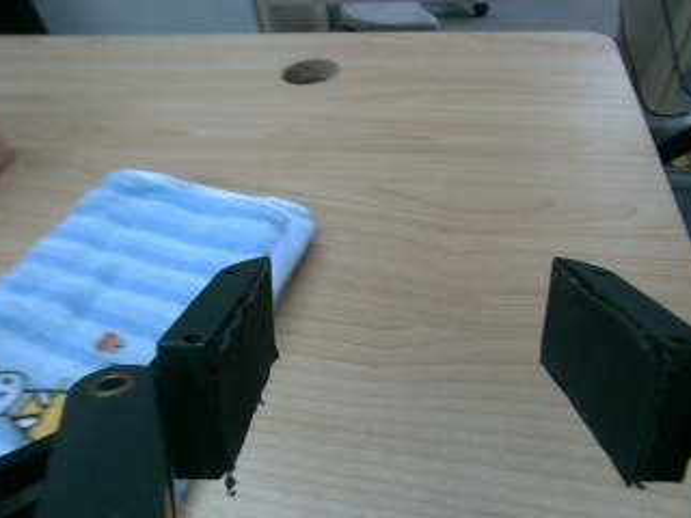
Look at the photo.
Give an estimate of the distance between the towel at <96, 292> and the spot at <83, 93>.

11.2 in

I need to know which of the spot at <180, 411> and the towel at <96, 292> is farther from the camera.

The towel at <96, 292>

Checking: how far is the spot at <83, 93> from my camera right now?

16.6 in

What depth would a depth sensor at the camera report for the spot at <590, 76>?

13.4 in

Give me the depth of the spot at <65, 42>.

20.6 in

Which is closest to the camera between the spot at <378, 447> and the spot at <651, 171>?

The spot at <378, 447>

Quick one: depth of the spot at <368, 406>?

7.1 in

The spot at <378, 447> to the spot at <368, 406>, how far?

0.7 in

